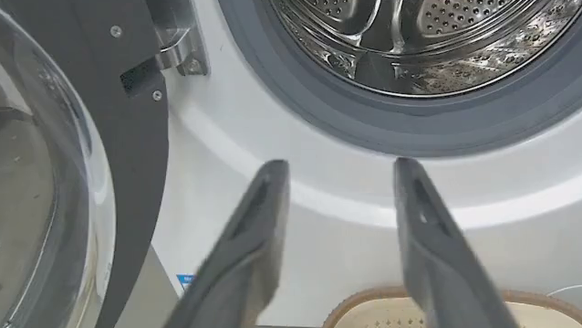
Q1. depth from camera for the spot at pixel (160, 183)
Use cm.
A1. It's about 37.5 centimetres away.

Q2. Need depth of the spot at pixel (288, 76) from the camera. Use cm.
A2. 38.3 centimetres, roughly.

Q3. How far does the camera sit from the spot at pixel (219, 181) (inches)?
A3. Roughly 17.9 inches.

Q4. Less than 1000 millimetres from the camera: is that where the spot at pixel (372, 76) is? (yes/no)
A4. Yes.

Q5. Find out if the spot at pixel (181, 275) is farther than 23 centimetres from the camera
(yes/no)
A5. Yes.

